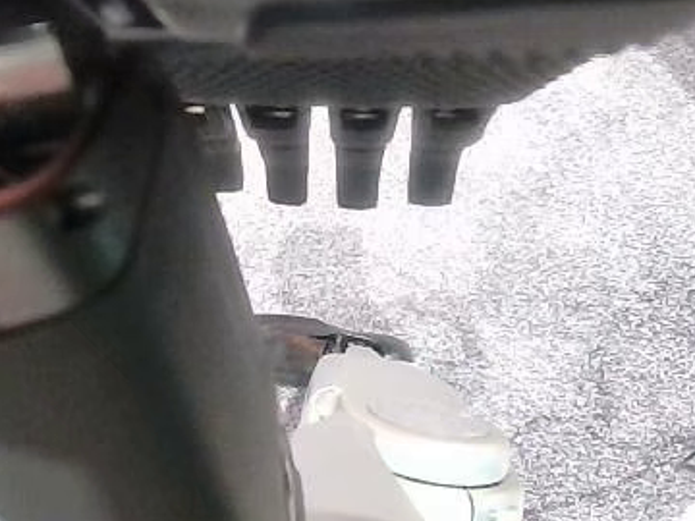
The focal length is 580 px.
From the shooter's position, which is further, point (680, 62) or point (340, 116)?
point (680, 62)

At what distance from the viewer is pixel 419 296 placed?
629 millimetres

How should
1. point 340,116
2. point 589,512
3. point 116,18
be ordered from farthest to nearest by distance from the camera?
point 589,512, point 340,116, point 116,18

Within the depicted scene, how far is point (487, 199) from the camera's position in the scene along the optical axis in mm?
644

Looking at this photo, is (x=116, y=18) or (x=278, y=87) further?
(x=278, y=87)

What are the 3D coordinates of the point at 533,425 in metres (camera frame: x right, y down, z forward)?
(0.191, 0.170, 0.623)

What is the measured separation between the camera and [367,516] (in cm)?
17.6

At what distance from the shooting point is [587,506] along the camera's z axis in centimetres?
61.9

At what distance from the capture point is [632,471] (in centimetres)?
62.5

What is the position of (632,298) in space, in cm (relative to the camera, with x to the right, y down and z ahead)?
(30.1, 3.9, 64.3)

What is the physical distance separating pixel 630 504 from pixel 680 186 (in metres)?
0.341

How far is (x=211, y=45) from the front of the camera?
6.0 centimetres

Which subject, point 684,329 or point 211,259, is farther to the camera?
point 684,329

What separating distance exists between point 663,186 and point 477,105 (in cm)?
64.8

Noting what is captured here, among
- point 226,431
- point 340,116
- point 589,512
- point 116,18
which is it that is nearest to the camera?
point 116,18

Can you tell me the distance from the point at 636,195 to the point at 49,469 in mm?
692

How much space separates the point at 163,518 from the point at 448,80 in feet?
0.221

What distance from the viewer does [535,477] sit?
0.618 metres

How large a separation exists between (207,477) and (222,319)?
0.83 inches

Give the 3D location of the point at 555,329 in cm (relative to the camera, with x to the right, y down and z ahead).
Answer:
(21.8, 7.1, 63.5)

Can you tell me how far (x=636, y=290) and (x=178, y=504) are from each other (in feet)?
2.159

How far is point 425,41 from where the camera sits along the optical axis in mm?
60

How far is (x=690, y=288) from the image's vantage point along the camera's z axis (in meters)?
0.648
